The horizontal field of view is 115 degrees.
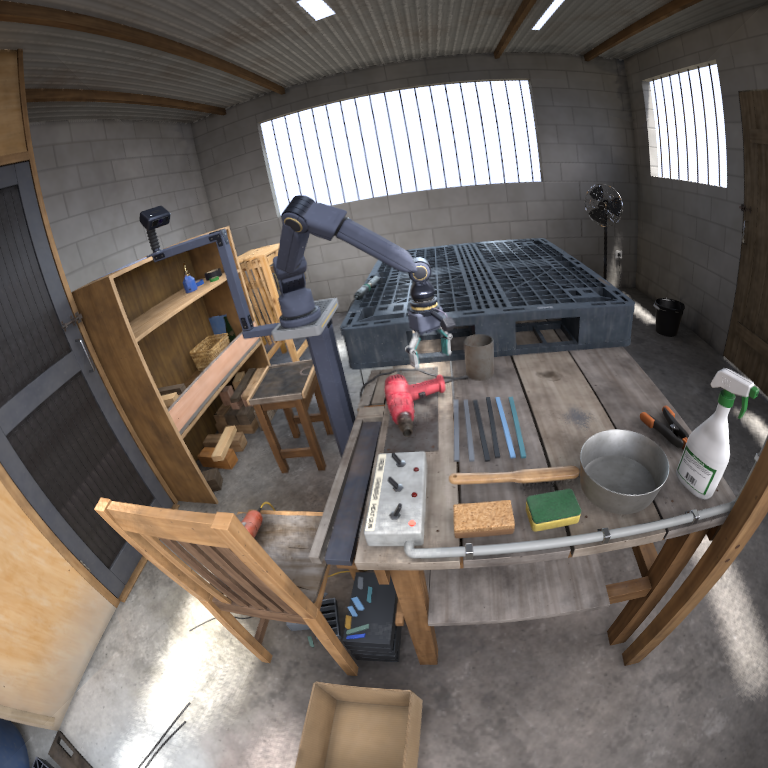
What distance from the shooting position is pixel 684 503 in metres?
0.571

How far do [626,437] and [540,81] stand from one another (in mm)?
3779

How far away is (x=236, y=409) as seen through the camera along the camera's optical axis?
242.5 cm

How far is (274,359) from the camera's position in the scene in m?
3.443

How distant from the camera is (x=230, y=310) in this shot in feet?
8.202

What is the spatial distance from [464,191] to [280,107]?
209.2cm

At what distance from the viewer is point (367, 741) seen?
82.4 centimetres

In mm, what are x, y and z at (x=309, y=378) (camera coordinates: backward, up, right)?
(-1890, 28, -373)

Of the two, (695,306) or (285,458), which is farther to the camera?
(695,306)

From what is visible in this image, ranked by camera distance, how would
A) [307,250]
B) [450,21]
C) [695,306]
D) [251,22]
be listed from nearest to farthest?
1. [251,22]
2. [450,21]
3. [695,306]
4. [307,250]

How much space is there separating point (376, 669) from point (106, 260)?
313.9 centimetres

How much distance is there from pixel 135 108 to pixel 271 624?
3738 millimetres

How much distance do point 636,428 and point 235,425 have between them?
7.525ft

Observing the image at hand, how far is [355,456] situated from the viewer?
3.015 feet

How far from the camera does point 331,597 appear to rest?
134.5 cm

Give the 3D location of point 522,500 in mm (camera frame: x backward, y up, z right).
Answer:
(-695, -229, 273)

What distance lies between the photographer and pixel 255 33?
1621 mm

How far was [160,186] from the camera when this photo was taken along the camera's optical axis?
9.421 feet

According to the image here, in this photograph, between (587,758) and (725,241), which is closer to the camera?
(587,758)

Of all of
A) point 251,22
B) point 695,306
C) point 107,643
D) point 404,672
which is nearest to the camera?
point 404,672

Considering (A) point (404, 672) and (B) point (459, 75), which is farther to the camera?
(B) point (459, 75)

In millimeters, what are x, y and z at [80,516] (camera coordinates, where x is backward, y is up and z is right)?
(-1257, -591, -1354)

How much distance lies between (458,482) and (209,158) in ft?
14.202
